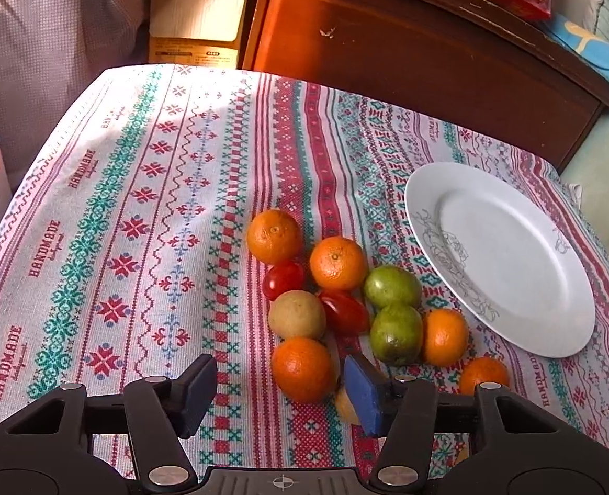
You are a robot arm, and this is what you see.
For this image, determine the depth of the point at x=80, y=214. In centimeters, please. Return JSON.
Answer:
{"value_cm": 20.8}
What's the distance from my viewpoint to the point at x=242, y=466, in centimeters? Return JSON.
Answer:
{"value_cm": 14.7}
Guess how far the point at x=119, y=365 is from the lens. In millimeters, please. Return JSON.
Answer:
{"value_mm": 161}
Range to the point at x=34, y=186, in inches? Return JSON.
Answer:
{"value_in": 8.4}
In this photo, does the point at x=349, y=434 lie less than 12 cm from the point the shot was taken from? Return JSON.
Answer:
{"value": false}
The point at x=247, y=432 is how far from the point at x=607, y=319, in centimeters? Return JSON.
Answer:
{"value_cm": 34.2}
